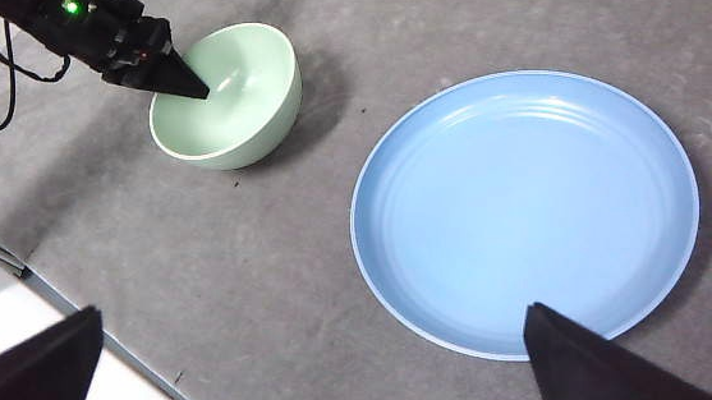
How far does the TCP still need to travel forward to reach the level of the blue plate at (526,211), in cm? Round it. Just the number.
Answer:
23
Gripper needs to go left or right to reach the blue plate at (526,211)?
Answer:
right
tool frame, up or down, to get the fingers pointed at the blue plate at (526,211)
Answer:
down
